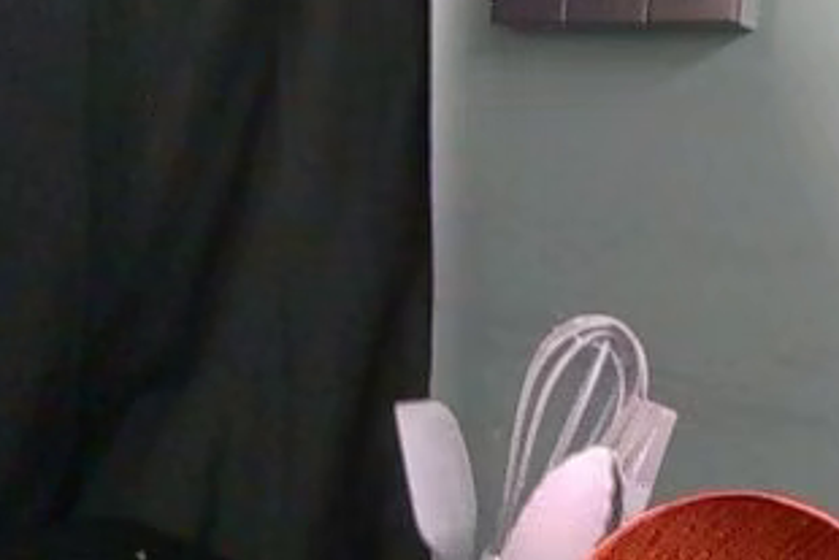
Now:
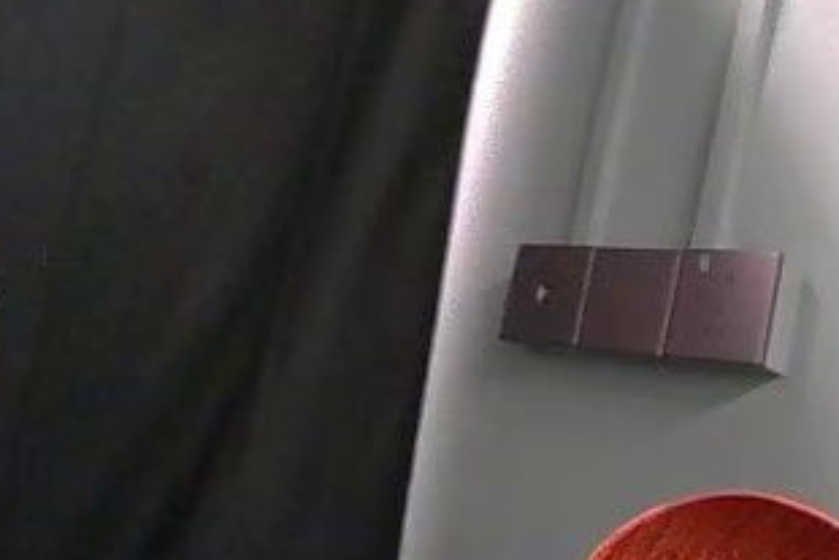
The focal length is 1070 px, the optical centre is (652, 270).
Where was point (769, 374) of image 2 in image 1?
[744, 29]
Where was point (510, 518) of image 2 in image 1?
[520, 177]
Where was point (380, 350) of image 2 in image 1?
[383, 39]
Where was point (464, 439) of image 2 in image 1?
[467, 114]
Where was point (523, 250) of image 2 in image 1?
out of view
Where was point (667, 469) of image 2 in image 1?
[658, 119]
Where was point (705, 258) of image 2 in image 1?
out of view
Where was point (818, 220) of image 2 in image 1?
out of view
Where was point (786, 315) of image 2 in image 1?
out of view
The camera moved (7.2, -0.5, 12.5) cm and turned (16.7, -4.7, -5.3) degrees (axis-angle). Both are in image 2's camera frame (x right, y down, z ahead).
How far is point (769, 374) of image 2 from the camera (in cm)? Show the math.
Match in image 1: (744, 29)
Lens distortion: small
Without the rotation = (744, 29) rotated by (-16.7, 4.7, 5.3) degrees = (838, 357)
Disparity in x = 838 - 769 = 69 px
Pixels from centre = 838 - 652 = 186 px
Depth = (focal length · move right - pixels from centre · move ahead) / disparity = (1070 · 7.2 - 186 · 12.5) / 69 = (7704 - 2325) / 69 = 5379 / 69 = 78.0 cm
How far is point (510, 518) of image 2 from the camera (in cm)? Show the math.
Match in image 1: (520, 177)
Lens distortion: small
Without the rotation = (520, 177) rotated by (-16.7, 4.7, 5.3) degrees = (602, 484)
Disparity in x = 602 - 510 = 92 px
Pixels from centre = 602 - 652 = -50 px
Depth = (focal length · move right - pixels from centre · move ahead) / disparity = (1070 · 7.2 - (-50) · 12.5) / 92 = (7704 - (-625)) / 92 = 8329 / 92 = 90.5 cm
